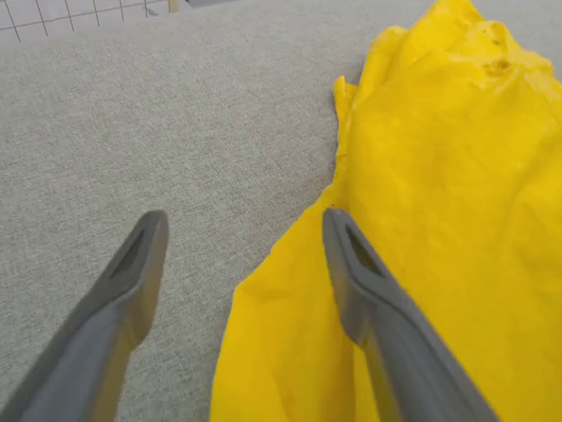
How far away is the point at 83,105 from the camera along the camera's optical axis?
21.7 centimetres

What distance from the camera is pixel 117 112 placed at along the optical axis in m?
0.22

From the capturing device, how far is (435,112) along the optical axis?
15.4cm

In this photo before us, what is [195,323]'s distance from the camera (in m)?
0.15

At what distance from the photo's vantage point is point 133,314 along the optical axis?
0.08m

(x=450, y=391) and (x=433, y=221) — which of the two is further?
(x=433, y=221)

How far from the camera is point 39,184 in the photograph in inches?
6.98

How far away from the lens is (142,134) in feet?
0.68

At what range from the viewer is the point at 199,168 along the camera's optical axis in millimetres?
199

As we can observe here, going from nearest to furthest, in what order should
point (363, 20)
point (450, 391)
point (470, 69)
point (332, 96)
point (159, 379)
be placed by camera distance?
point (450, 391), point (159, 379), point (470, 69), point (332, 96), point (363, 20)

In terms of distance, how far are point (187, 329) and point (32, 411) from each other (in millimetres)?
95

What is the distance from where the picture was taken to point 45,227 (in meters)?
0.16

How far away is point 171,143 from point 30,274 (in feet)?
0.31

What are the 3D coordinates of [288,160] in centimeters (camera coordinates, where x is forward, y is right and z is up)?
(21.2, 0.4, 2.7)

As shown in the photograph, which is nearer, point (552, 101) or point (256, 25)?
point (552, 101)

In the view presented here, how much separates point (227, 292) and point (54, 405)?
10.4 centimetres

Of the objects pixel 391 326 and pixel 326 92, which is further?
pixel 326 92

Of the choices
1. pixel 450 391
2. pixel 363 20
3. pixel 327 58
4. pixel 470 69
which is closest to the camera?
pixel 450 391

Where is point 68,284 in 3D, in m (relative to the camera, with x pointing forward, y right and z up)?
(0.151, -0.084, -0.029)

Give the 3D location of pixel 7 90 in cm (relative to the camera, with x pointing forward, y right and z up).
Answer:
(22.0, -16.5, 7.3)

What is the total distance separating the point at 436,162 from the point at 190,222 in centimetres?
10.2

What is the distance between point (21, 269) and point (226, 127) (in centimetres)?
12.4

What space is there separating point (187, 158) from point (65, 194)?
0.06 meters
